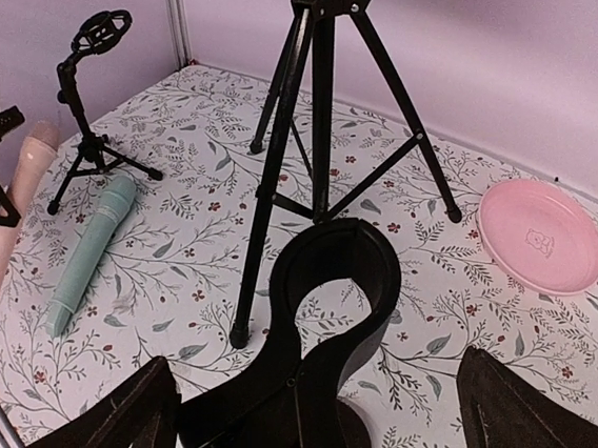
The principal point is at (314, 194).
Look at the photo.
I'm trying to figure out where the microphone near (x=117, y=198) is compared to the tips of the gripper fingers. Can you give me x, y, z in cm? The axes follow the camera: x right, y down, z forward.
[-25.9, -4.6, 32.9]

